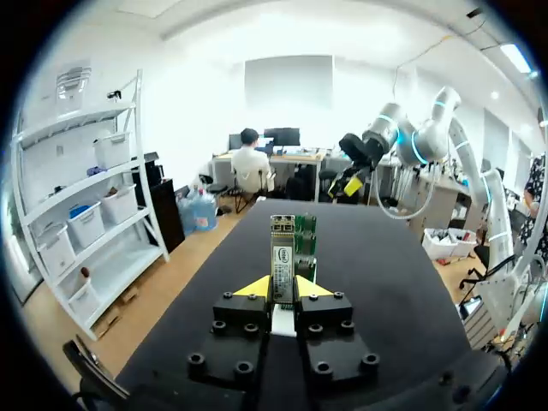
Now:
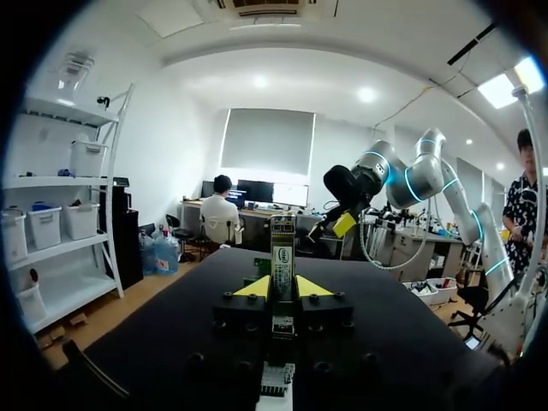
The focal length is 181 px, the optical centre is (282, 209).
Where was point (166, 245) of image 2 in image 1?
[203, 203]
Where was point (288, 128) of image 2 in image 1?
[307, 74]
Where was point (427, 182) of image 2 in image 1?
[430, 149]
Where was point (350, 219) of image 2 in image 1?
[358, 182]
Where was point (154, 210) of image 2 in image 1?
[186, 174]
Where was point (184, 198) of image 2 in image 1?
[213, 155]
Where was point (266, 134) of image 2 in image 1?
[286, 82]
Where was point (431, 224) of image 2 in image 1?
[456, 173]
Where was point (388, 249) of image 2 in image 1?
[413, 193]
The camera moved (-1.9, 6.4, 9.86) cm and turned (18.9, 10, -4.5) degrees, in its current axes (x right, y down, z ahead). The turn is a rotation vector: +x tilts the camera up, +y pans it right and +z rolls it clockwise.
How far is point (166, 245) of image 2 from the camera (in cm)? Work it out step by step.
Match in image 1: (203, 203)
Lens distortion: too large to triangulate
Depth by eye ≈ 160.2 cm
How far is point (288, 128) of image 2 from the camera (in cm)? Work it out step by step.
Match in image 1: (307, 74)
Lens distortion: too large to triangulate
Depth by eye ≈ 301.0 cm
